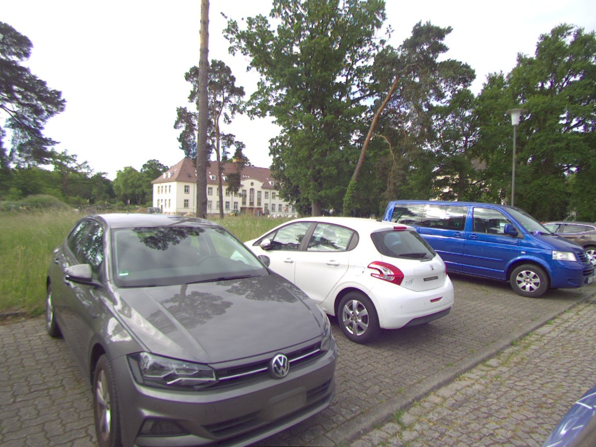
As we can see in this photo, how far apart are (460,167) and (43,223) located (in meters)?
45.2

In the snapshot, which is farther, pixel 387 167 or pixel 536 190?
pixel 536 190

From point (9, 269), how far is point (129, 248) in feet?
11.0

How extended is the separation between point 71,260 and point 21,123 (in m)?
43.6

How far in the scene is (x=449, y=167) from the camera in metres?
47.6

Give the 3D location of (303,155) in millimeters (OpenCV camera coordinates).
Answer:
(550, -7470, 41932)

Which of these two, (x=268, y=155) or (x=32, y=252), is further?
(x=268, y=155)

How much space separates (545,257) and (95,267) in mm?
8155

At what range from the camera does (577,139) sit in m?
44.0

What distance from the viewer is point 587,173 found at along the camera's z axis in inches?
1806

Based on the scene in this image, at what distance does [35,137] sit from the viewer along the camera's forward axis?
123 ft

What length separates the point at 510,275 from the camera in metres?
8.16

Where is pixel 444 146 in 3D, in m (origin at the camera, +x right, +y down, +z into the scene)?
(18.09, -9.22, 45.99)

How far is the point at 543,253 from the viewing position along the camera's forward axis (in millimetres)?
7677

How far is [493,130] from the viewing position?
152 ft

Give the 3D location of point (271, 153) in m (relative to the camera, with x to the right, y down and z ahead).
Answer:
(-4.91, -12.37, 67.23)

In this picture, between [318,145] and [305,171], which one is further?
[318,145]

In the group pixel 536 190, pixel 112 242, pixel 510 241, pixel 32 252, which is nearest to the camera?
pixel 112 242

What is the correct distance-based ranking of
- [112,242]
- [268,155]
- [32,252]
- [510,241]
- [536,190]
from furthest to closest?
[268,155] → [536,190] → [510,241] → [32,252] → [112,242]

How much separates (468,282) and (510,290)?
35.0 inches

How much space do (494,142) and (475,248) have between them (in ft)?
153

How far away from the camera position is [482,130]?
45.0 meters

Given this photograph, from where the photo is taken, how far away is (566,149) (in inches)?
1769
